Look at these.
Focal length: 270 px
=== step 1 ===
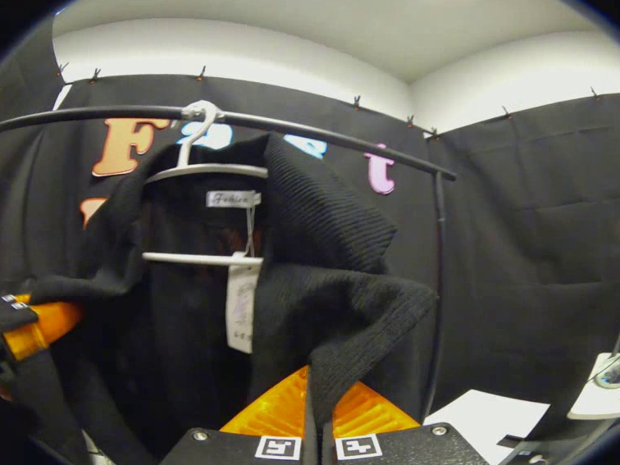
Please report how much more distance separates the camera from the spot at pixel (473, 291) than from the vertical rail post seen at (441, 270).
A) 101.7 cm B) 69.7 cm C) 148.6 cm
B
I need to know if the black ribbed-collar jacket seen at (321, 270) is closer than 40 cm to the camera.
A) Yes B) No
A
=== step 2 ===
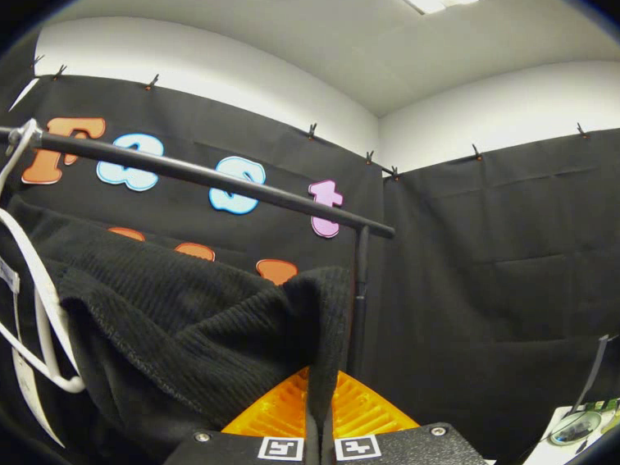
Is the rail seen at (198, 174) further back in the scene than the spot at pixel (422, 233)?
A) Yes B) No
B
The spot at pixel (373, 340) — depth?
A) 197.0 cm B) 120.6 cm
B
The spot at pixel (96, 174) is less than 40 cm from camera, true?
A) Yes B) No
B
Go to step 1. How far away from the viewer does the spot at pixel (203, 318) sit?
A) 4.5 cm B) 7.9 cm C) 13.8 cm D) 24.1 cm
D
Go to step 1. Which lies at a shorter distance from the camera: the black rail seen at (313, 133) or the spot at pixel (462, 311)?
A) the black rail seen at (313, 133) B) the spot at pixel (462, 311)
A
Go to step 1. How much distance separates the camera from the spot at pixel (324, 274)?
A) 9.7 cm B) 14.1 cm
B
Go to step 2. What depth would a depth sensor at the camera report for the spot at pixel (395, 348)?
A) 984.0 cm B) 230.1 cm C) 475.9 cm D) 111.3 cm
D
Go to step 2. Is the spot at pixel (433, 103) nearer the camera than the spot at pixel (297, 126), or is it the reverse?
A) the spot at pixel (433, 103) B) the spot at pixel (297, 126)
B
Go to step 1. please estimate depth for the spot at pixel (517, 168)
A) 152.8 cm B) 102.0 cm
B
